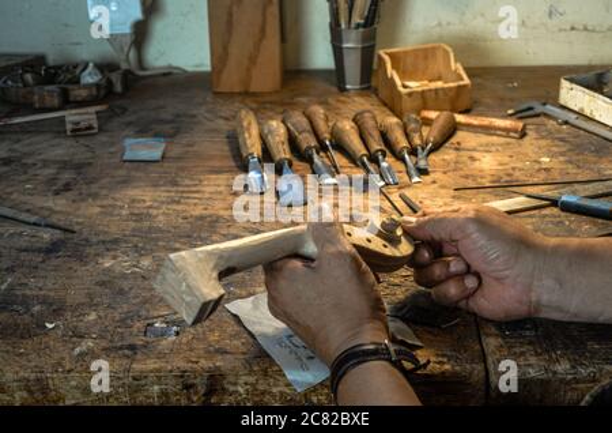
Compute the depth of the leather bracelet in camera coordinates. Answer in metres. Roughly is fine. Around 1.0 metres
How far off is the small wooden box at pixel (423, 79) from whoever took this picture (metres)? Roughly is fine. Around 1.7 metres
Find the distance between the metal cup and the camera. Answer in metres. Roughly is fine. Around 1.7 metres
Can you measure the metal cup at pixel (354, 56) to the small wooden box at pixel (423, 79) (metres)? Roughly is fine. Around 0.1 metres
